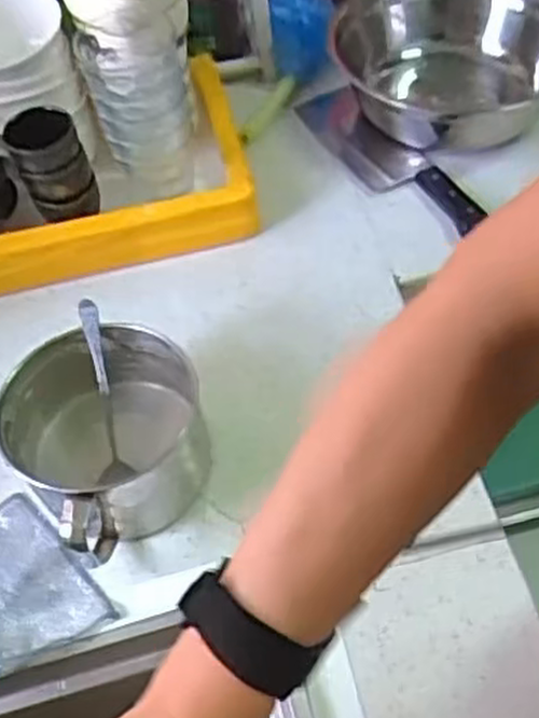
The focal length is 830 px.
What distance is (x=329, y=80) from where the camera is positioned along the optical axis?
968 millimetres

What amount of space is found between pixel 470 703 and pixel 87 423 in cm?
36.1

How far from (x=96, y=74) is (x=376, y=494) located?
1.683 feet

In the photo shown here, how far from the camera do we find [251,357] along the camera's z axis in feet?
2.415

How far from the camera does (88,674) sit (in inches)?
22.95

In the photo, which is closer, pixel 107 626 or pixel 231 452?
pixel 107 626

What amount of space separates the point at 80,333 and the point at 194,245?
0.654 feet

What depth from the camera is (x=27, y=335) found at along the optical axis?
79.5 centimetres

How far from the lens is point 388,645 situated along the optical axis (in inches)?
21.59

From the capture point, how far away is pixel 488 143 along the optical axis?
0.874 meters

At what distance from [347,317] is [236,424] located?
0.146 meters

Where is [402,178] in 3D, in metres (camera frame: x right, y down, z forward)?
(0.138, -0.180, 0.868)

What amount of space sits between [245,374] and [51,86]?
1.042 ft

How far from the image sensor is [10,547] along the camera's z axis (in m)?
0.634

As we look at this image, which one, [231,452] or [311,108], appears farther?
[311,108]

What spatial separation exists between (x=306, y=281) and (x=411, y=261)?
0.100m

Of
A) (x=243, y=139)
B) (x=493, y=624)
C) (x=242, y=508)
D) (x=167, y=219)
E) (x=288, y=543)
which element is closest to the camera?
(x=288, y=543)

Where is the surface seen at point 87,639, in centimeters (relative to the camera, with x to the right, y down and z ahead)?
(-12.8, 20.0, 57.7)

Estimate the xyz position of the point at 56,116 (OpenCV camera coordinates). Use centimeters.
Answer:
(-18.3, -20.6, 78.3)

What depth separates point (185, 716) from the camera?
1.057ft

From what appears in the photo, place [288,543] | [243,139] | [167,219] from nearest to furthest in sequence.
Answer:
[288,543] → [167,219] → [243,139]

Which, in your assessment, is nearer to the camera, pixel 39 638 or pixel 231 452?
pixel 39 638

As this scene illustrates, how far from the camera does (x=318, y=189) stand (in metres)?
0.868
